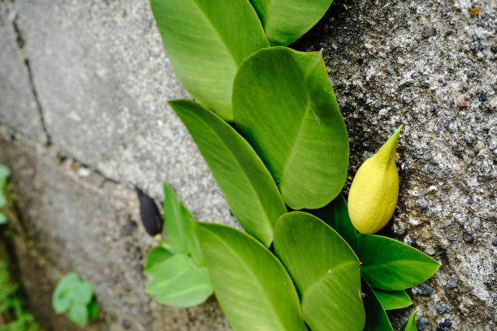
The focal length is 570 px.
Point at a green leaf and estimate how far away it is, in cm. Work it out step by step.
Location: (293, 123)
Opposite edges: (264, 49), (324, 204)
Apparent size = sqrt((324 - 264)^2 + (204 - 49)^2) = 166 px
Actual size ≈ 7.6 cm
Depth = focal length * actual size / apparent size = 570 * 7.6 / 166 = 26.1 cm
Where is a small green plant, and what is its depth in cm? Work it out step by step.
Location: (175, 255)
Opposite edges: (165, 184), (186, 306)
Apparent size = sqrt((186 - 165)^2 + (306 - 184)^2) = 124 px
Actual size ≈ 7.9 cm
Depth = focal length * actual size / apparent size = 570 * 7.9 / 124 = 36.3 cm
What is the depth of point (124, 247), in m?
0.441
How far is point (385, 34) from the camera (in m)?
0.258
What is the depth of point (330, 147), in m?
0.251
